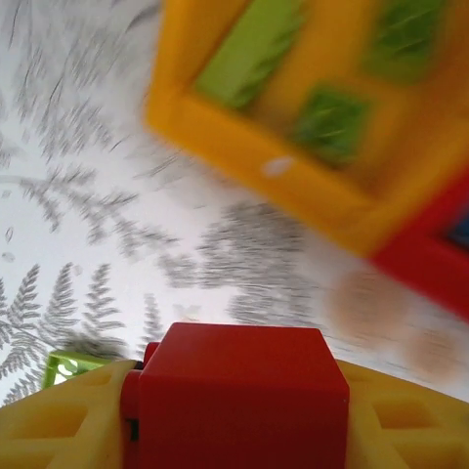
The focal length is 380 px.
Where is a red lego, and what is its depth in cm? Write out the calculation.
Pixel: (219, 393)
Endpoints: (121, 396), (349, 396)
Size in pixels = 349 - 121 = 228 px
True size ≈ 4.2 cm
Depth = focal length × true size / size in pixels = 380 × 4.2 / 228 = 7.0 cm
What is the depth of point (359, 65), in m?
0.205
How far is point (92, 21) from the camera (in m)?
0.215
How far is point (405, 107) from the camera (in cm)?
20.2
